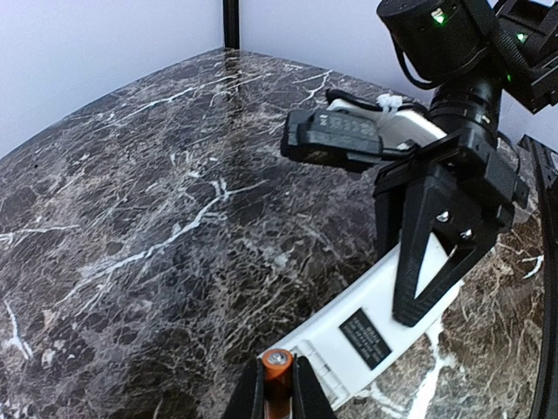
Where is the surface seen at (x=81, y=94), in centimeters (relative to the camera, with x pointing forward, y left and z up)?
(45.1, 35.4, 21.5)

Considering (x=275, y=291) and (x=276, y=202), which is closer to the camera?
(x=275, y=291)

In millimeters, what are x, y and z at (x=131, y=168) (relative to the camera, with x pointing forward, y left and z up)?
(312, 160, 47)

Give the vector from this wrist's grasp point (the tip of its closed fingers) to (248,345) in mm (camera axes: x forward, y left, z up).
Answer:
(93, 18, -36)

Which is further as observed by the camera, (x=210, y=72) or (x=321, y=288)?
(x=210, y=72)

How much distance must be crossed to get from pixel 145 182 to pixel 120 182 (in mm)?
31

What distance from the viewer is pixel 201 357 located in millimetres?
178

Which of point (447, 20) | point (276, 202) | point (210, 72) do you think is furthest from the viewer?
point (210, 72)

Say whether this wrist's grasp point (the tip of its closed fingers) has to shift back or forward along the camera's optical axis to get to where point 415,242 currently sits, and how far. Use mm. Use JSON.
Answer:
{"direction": "forward", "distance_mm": 53}

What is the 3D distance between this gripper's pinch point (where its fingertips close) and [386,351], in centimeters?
8.6

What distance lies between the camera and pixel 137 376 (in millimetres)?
164

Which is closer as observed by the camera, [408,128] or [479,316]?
[408,128]

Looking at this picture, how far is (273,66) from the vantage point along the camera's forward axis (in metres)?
0.54

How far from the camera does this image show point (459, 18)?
12.9 centimetres

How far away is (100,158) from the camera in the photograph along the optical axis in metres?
0.33

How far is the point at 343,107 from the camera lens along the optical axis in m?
0.15

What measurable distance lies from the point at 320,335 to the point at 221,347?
7.6 centimetres

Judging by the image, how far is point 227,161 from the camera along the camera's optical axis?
323mm

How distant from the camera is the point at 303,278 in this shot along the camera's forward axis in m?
0.22

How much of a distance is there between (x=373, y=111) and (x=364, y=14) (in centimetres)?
50.5

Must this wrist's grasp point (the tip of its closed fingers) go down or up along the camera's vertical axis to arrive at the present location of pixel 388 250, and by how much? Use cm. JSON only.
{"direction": "up", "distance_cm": 2.9}

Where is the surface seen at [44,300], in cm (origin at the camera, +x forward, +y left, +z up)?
(19.4, 19.1, -7.6)

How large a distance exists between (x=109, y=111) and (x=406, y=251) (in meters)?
0.47

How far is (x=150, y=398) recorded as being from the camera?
6.09 inches

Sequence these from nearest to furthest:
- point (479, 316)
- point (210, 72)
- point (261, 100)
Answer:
point (479, 316) < point (261, 100) < point (210, 72)

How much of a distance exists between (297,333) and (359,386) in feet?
0.16

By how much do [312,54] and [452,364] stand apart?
656 mm
